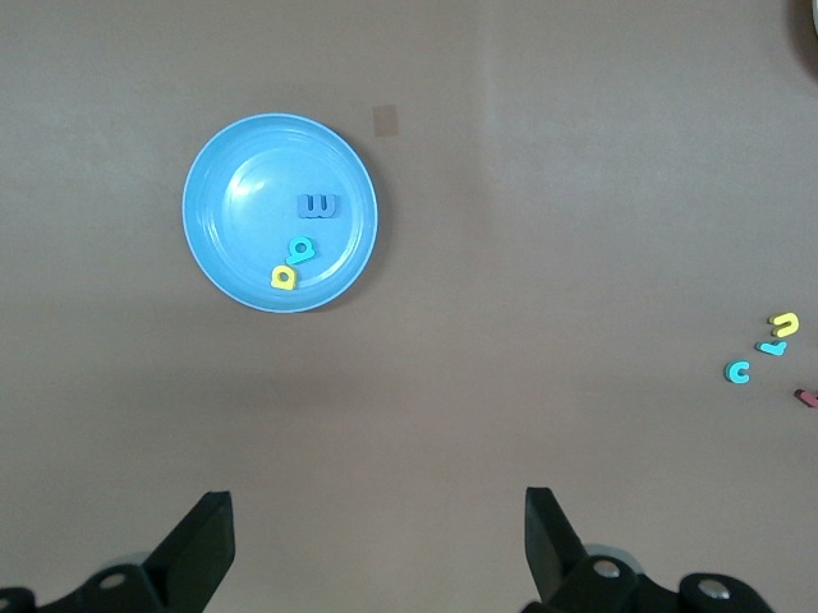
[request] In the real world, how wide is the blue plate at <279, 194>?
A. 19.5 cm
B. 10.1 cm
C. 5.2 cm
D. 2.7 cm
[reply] A. 19.5 cm
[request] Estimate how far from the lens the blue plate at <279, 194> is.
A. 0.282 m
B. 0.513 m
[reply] B. 0.513 m
